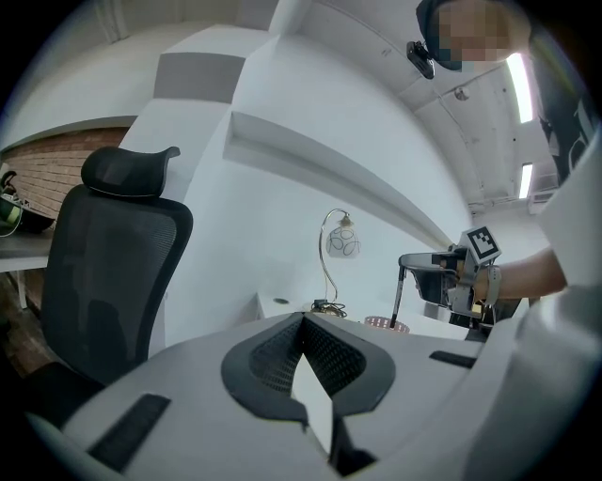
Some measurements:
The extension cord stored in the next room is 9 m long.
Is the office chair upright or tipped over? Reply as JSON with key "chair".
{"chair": "upright"}
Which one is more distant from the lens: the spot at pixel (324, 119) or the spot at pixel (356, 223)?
The spot at pixel (356, 223)
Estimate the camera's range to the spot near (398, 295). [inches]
9.3 inches
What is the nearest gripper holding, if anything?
It doesn't appear to be holding anything.
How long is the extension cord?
The extension cord is 9 m long.
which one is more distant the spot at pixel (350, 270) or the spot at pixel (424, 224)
The spot at pixel (424, 224)
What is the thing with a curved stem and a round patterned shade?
It is a lamp.
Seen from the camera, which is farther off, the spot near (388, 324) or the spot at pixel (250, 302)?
The spot at pixel (250, 302)
